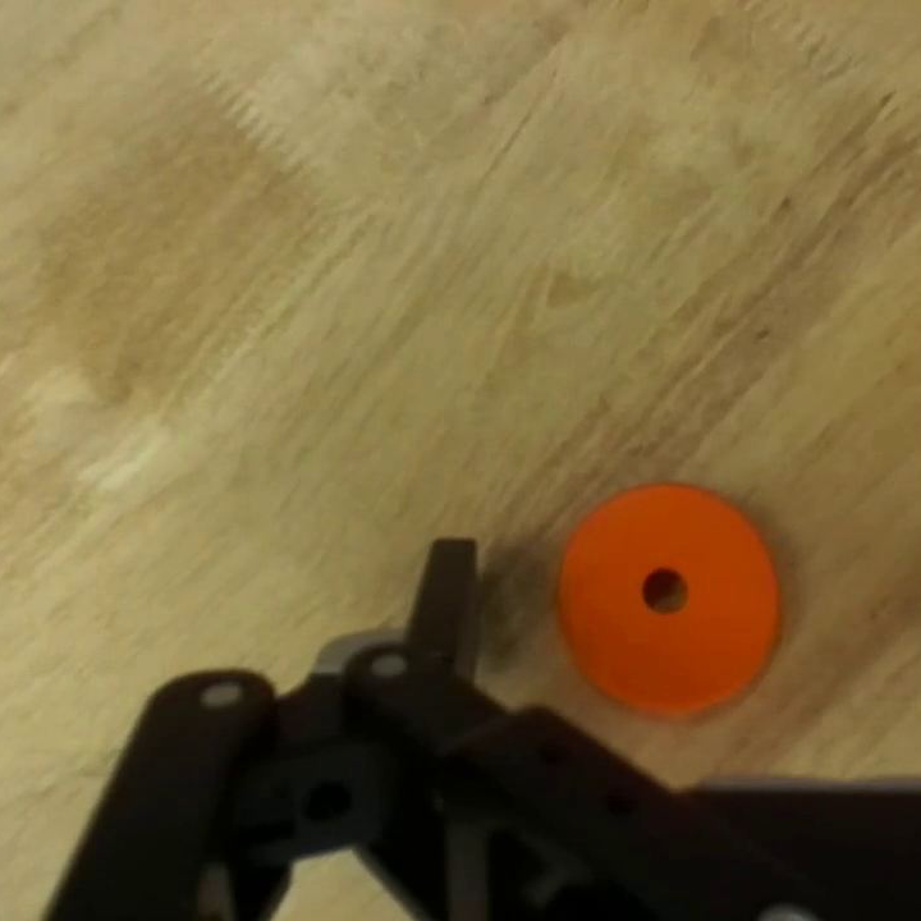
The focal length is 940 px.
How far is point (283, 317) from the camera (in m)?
0.175
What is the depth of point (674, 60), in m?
0.174
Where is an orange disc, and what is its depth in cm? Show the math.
Location: (668, 653)
Endpoints: (652, 483), (683, 714)
Size in pixels = √((683 - 652)² + (714 - 483)²) = 233 px
Actual size ≈ 3.8 cm
Depth = focal length · actual size / size in pixels = 940 · 3.8 / 233 = 15.3 cm
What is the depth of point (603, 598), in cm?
15.5
